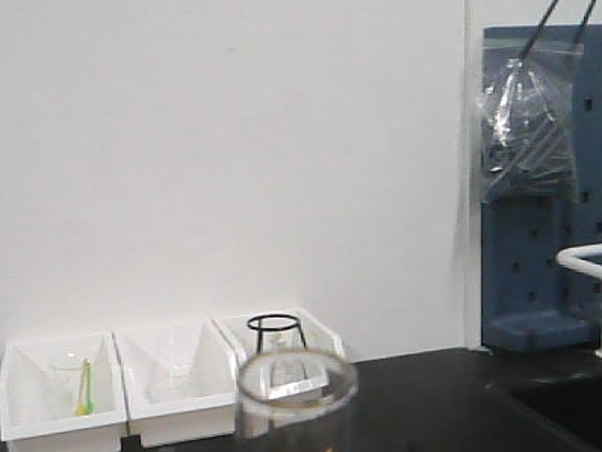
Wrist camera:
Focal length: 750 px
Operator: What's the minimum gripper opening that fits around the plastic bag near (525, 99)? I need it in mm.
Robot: About 150 mm across.
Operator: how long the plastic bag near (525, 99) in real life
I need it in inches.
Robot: It's about 9.4 in long.
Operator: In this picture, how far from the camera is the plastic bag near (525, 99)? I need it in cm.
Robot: It's 122.2 cm away.
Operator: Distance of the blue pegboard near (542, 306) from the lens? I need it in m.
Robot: It's about 1.369 m away.
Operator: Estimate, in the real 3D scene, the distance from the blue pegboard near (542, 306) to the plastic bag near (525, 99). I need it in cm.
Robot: The distance is about 37.5 cm.
